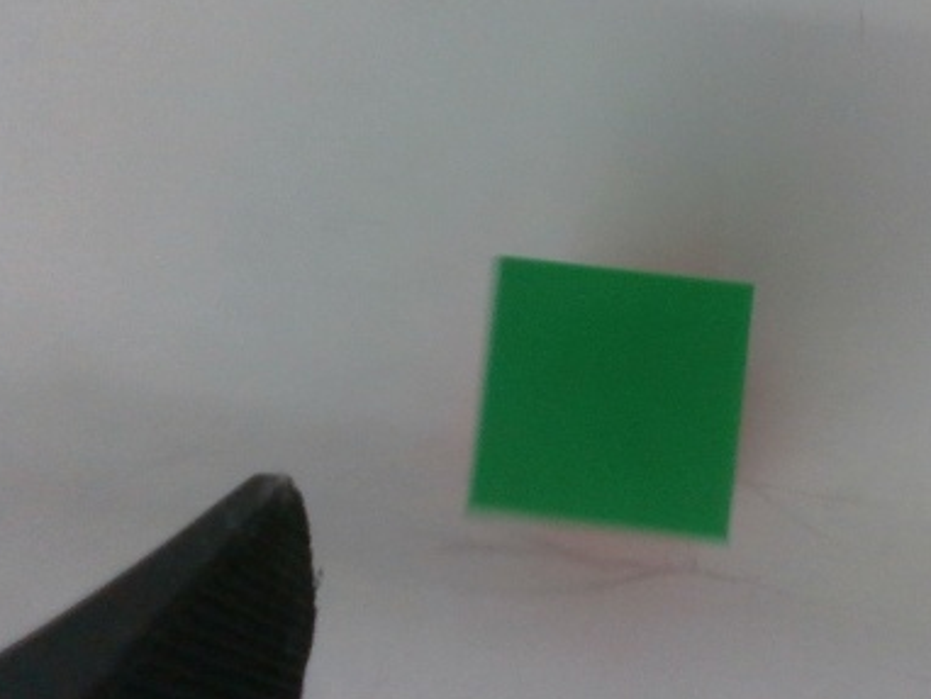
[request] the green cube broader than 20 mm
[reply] Yes.
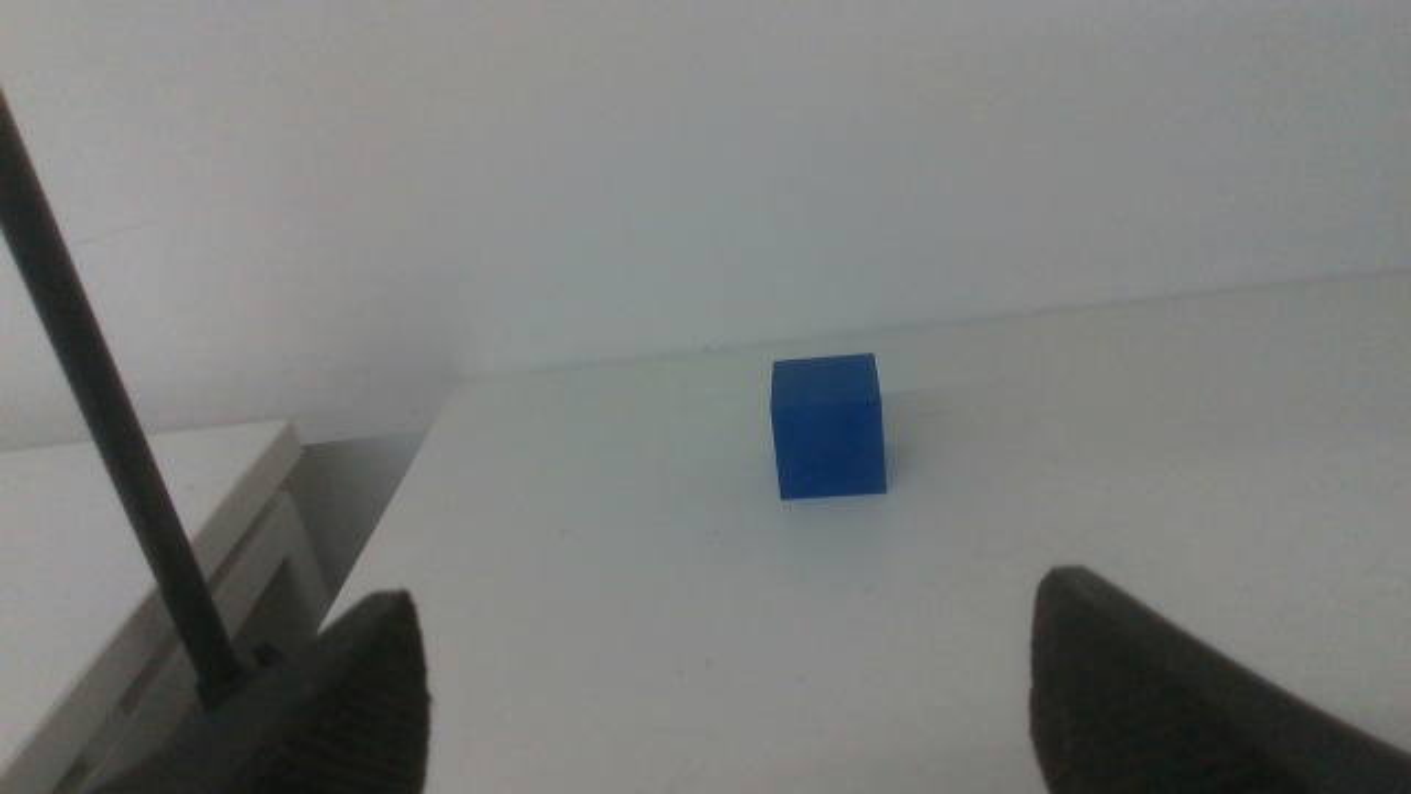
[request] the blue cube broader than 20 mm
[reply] Yes.
